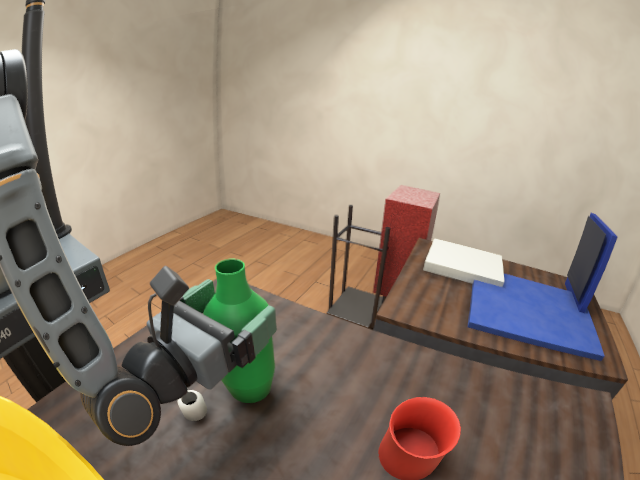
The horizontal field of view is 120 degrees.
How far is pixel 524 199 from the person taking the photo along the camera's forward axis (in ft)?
5.90

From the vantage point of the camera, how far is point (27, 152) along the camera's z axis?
0.16 metres

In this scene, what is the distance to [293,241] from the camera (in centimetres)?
258.9

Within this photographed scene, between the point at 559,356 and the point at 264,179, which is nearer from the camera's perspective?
the point at 559,356

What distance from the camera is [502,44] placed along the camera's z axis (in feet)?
4.82

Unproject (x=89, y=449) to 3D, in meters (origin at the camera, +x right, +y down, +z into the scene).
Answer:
(-0.341, 0.310, 0.282)

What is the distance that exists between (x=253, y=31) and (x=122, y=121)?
4.548 feet

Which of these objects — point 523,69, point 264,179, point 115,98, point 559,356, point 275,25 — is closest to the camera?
point 559,356

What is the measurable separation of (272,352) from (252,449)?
0.15 meters

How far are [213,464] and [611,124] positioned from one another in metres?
2.54

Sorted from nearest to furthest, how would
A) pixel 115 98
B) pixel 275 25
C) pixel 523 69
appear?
pixel 523 69
pixel 115 98
pixel 275 25

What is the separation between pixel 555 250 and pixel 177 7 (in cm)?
367.4

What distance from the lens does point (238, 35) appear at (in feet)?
7.68

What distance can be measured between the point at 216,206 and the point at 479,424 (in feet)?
10.46

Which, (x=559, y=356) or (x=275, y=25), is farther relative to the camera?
(x=275, y=25)

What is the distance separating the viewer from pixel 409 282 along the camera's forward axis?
1.00 metres

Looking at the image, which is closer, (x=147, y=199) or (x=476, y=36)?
(x=476, y=36)

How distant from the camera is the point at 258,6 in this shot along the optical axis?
2.13 metres

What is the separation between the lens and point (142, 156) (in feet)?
7.21

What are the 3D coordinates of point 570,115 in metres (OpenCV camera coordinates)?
(1.658, -0.824, 1.418)

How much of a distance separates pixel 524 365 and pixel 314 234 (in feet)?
7.19

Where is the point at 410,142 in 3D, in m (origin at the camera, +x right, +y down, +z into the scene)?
(0.655, -0.706, 2.066)

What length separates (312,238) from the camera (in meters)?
2.65
